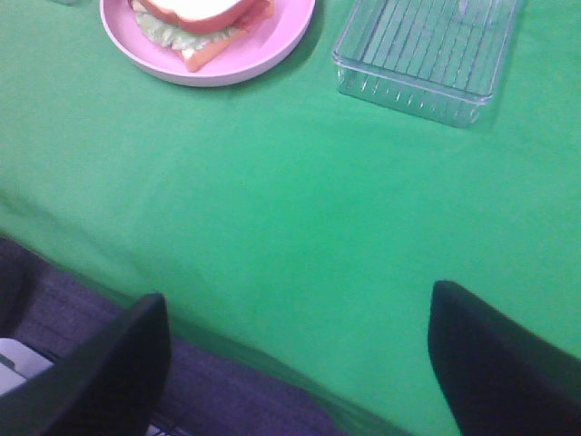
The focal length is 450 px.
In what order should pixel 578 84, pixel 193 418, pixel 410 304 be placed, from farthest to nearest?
1. pixel 193 418
2. pixel 578 84
3. pixel 410 304

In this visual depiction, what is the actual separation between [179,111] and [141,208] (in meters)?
0.098

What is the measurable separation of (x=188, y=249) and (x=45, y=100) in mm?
206

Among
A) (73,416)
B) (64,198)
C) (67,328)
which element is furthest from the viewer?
(67,328)

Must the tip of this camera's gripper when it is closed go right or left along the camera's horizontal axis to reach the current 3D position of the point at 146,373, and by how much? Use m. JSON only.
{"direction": "left", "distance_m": 0.032}

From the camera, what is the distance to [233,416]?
0.938m

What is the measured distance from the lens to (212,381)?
0.966m

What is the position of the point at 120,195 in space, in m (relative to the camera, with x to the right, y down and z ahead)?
(-0.141, -0.005, 0.379)

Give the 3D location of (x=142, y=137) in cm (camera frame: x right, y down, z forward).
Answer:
(-13.0, -5.6, 40.2)

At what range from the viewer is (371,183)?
0.376 meters

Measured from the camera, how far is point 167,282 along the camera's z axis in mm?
349

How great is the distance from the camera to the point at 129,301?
1.215ft

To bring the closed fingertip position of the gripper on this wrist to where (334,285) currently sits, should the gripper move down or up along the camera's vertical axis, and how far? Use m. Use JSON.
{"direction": "down", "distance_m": 0.032}

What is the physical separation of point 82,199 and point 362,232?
23.2 cm

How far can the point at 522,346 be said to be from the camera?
8.5 cm

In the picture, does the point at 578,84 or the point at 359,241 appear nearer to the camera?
the point at 359,241

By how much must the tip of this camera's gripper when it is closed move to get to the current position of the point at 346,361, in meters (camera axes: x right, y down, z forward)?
(0.039, 0.081, 0.198)

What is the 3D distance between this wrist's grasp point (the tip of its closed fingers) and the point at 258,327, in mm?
222

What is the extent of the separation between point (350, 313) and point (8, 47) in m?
0.415

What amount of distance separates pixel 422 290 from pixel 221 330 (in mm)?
151

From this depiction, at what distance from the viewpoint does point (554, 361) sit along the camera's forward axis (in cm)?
8.0

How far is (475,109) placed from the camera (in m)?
0.376

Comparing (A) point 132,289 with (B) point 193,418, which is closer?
(A) point 132,289

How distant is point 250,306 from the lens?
0.338m

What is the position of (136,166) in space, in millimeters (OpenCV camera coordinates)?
(-132, -30, 390)

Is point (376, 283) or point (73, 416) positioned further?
point (376, 283)

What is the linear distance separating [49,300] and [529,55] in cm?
105.8
